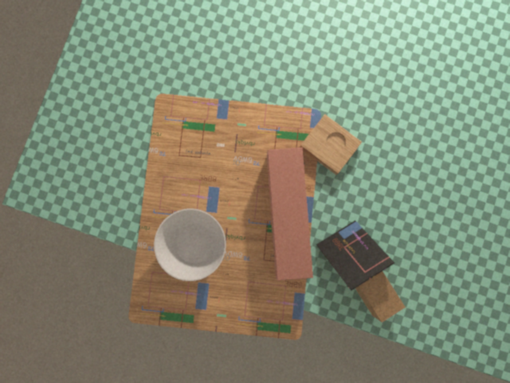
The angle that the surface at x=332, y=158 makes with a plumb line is 90°.
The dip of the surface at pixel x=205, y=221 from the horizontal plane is 66°.
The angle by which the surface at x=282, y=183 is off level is 0°.
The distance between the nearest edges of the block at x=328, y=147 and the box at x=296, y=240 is 1.1 cm.
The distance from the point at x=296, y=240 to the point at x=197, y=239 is 19.2 cm.
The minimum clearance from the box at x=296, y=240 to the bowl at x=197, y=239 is 8.5 cm.
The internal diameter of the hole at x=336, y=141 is 3.7 cm.
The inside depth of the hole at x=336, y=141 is 0.5 cm.
